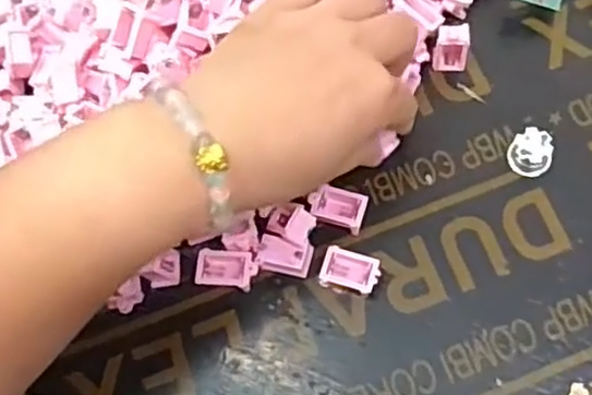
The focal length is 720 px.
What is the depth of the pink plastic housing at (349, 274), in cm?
36.5
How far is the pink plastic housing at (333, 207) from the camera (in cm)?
37.7
